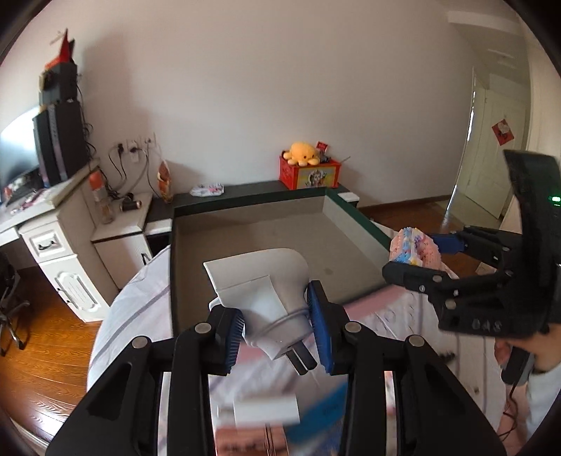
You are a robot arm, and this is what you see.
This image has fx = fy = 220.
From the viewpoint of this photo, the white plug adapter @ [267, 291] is 99 millimeters away.
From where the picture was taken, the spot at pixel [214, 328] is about 75 millimeters away.
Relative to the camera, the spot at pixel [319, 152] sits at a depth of 1339 millimeters.
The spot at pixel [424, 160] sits 1791 millimeters from the camera.
